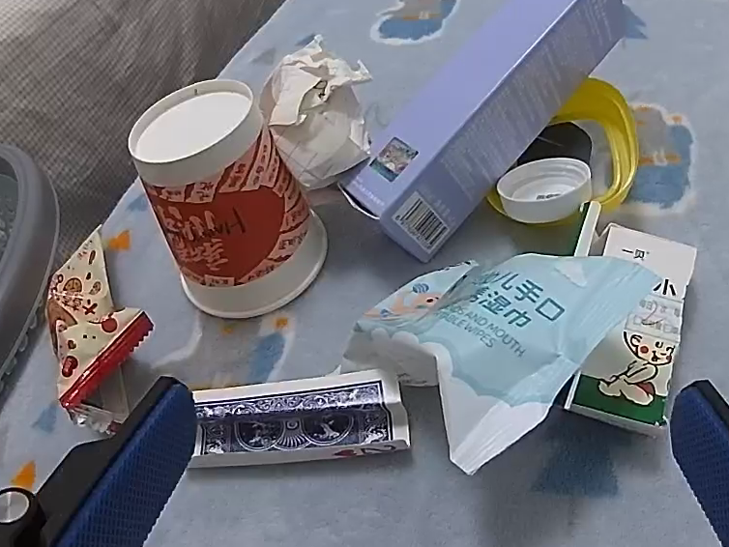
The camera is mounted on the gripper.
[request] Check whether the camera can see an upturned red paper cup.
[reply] Yes
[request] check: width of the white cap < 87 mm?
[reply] Yes
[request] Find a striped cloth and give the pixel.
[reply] This photo doesn't show any striped cloth.
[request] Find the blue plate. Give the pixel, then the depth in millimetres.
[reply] I can't tell, because I don't see any blue plate.
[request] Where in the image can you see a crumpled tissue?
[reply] column 319, row 113
